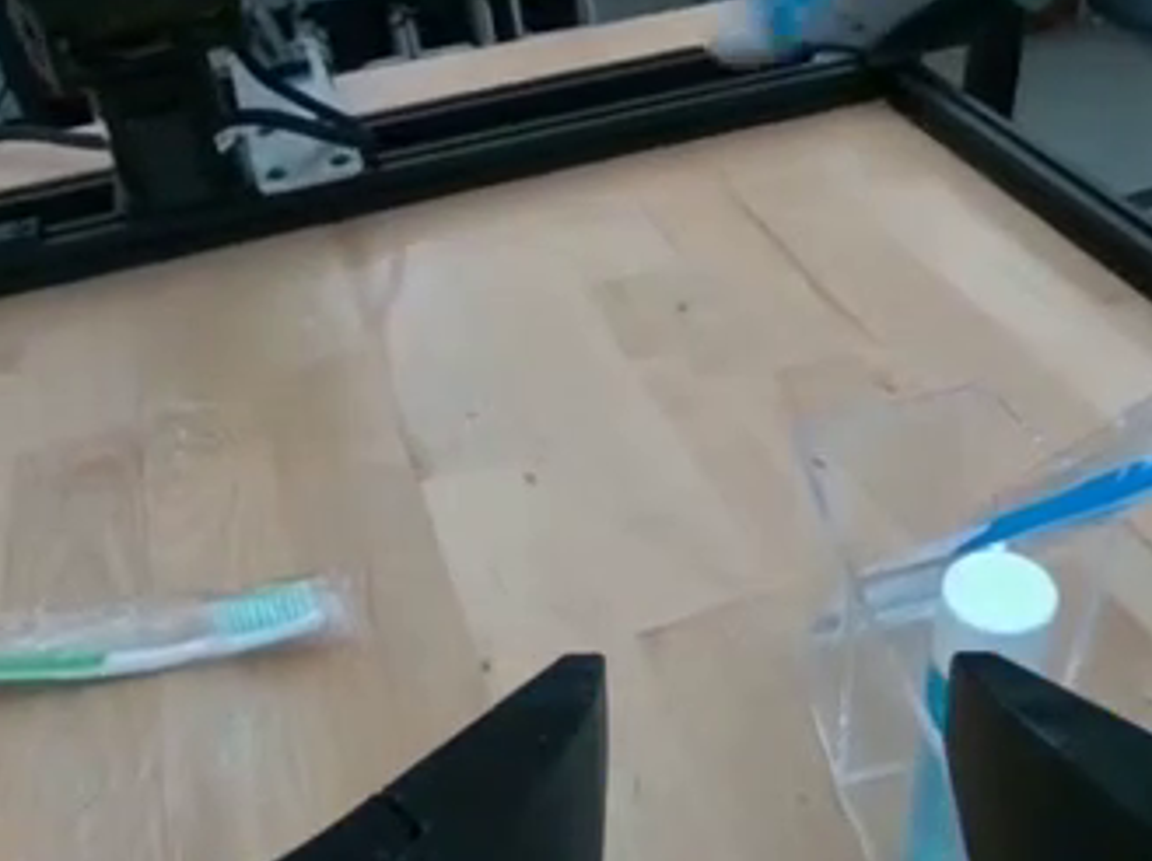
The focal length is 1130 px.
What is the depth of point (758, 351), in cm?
44.9
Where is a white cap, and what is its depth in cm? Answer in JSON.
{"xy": [999, 589], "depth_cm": 22.2}
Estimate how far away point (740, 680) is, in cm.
32.9
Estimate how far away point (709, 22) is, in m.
0.69
